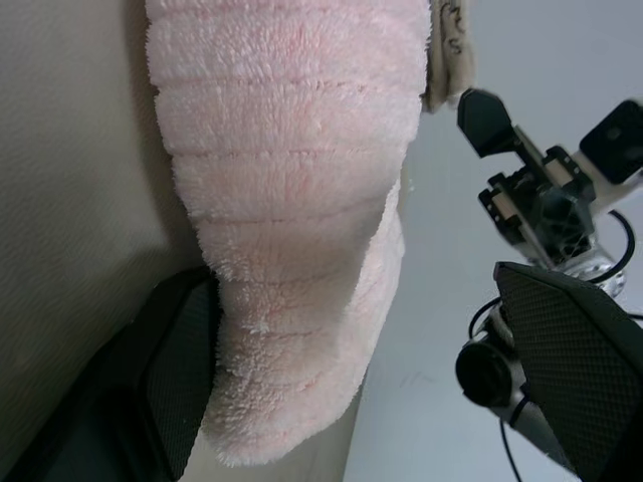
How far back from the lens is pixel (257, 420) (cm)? 8 centimetres
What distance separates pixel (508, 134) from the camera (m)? 0.26 metres
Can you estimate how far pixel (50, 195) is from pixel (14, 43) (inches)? 1 inch
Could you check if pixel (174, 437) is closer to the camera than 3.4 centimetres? no
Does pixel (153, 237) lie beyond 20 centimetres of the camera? no
